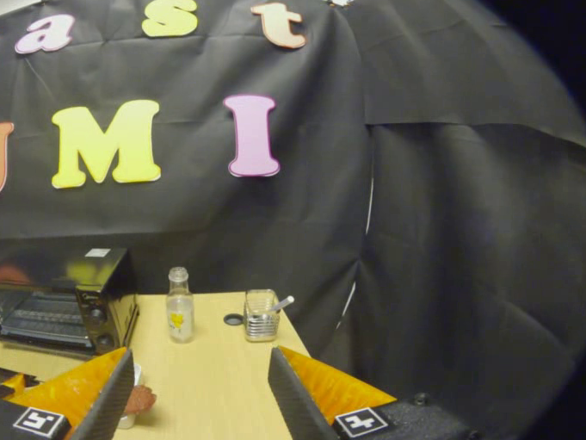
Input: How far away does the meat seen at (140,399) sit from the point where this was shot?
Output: 10.8 in
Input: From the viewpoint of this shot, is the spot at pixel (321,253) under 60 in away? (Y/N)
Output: Y
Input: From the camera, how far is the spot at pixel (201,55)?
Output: 28.6 in
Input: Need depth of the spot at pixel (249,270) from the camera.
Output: 35.0 in
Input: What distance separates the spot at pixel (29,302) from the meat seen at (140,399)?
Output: 17.4 in
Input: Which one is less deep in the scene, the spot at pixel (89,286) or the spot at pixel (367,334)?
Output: The spot at pixel (89,286)
